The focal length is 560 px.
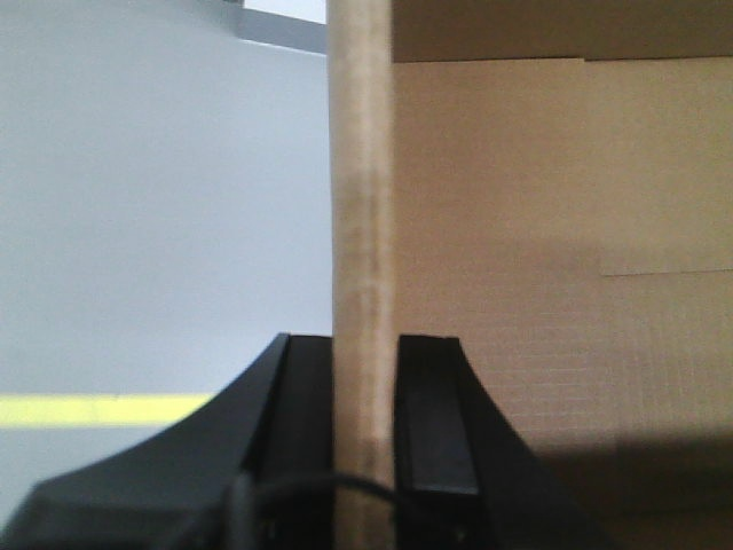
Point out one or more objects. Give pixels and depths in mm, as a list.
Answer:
- box [515, 229]: 309 mm

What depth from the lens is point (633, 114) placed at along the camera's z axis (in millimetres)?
328

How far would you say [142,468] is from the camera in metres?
0.064

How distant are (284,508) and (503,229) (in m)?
0.257

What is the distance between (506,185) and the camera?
12.37 inches

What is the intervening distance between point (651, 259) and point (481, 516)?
0.958 feet

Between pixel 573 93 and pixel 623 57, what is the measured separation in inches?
1.48

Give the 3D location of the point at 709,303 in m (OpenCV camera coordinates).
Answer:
(0.197, 0.030, 0.315)

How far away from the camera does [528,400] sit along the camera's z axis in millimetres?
292

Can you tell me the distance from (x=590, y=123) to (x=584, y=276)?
0.289 feet

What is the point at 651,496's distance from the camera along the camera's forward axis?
0.299 m

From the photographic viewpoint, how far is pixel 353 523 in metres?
0.075

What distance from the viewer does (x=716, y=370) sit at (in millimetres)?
311

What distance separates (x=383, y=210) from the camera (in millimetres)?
79

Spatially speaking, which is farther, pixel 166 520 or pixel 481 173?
pixel 481 173

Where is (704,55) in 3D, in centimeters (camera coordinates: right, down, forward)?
(20.6, -11.4, 33.4)

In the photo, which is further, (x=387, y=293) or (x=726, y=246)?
(x=726, y=246)

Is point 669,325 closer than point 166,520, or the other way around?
point 166,520
